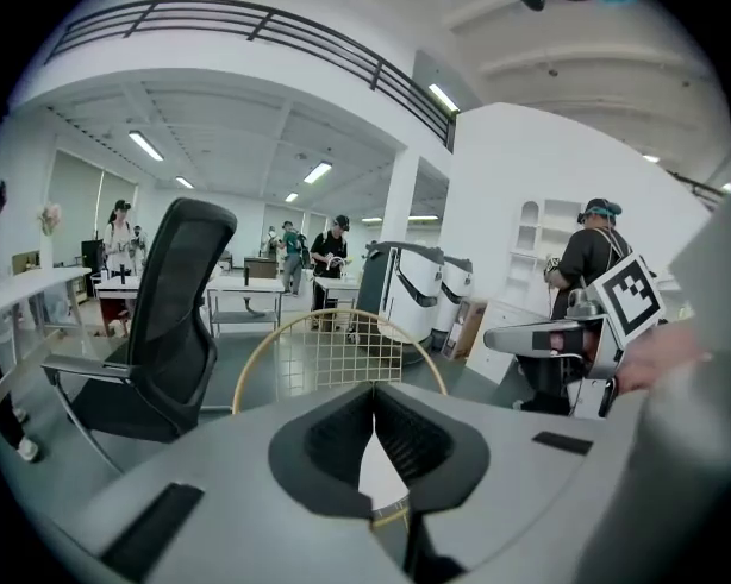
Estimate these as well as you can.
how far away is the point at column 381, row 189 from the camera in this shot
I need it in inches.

About 154.7 in

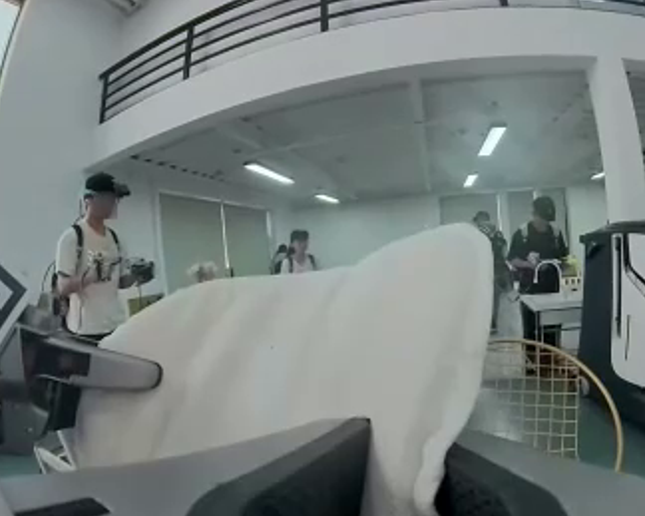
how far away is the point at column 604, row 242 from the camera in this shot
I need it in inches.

About 47.1 in

